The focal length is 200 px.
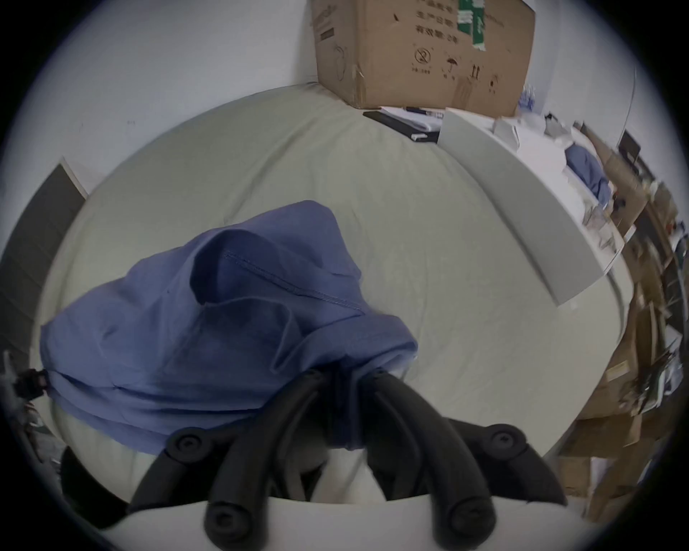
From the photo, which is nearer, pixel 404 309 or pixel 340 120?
pixel 404 309

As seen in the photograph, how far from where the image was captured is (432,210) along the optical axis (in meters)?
0.18

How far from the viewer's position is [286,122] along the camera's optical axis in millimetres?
300

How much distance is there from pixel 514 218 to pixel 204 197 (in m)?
0.35

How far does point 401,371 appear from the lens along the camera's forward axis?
0.368ft

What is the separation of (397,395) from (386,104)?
0.52 meters

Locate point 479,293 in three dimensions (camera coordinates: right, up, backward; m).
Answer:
(0.104, -0.014, -0.135)

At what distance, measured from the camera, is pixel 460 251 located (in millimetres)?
154

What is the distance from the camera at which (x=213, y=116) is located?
0.44m

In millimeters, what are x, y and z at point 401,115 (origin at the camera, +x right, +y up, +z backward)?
(103, 291, -286)

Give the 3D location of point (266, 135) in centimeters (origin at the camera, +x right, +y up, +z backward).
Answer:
(-13.0, 23.6, -27.4)

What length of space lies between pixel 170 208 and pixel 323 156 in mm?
211

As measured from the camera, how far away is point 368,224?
167 mm

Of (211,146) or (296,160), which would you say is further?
(211,146)

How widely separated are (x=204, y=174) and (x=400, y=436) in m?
0.34

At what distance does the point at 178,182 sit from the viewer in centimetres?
22.6

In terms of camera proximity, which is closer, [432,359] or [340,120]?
[432,359]

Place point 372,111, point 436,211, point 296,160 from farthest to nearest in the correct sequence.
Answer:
point 372,111
point 296,160
point 436,211

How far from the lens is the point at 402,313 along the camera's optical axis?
13.0 cm

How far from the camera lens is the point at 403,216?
0.17 meters

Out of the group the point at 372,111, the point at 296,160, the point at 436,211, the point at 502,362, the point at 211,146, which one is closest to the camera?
the point at 502,362

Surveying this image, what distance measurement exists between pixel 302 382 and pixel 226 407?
67 millimetres

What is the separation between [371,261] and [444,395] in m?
0.11
